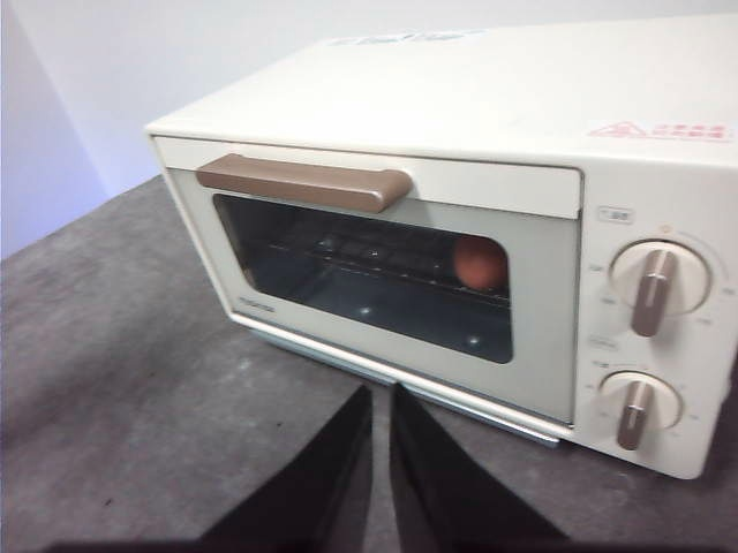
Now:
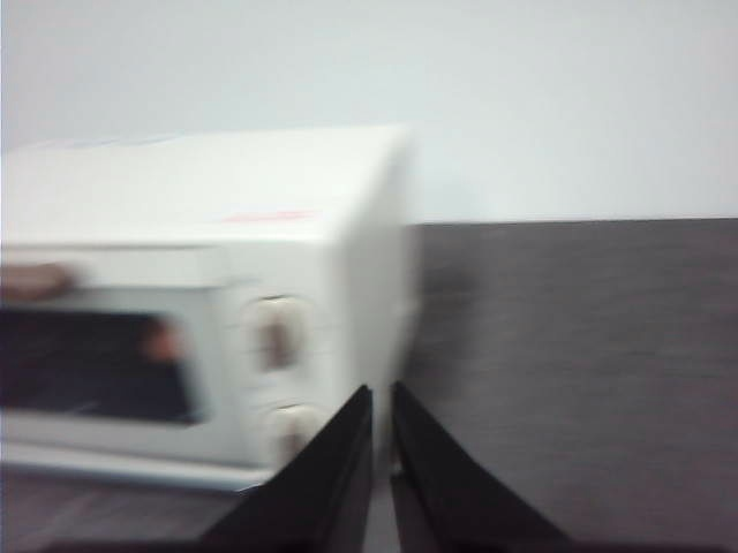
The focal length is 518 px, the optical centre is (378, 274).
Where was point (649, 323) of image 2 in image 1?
out of view
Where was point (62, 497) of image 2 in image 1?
[350, 399]
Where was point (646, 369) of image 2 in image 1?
out of view
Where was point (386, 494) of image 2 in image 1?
[720, 487]
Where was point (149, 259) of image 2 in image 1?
[495, 175]
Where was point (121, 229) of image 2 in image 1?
[465, 137]
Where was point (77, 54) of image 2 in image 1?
out of view
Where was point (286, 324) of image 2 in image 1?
[677, 273]
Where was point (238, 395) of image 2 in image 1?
[562, 343]
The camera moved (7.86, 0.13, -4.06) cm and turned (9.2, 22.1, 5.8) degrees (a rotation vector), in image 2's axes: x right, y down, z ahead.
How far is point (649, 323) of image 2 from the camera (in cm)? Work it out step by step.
Match in image 1: out of view, so can't triangulate
Depth ≈ 50.1 cm
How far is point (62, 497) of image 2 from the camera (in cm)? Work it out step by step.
Match in image 1: (350, 399)
Lens distortion: small
Corrected for the turn = (350, 399) rotated by (-9.2, -22.1, -5.8) degrees = (146, 524)
Disparity in x = 146 - 62 = 84 px
Pixels from centre = 146 - 378 = -232 px
Depth = (focal length × move right - pixels from centre × move ahead) / disparity = (518 × 7.86 - (-232) × (-4.06)) / 84 = (4071.48 - 941.92) / 84 = 3129.56 / 84 = 37.3 cm
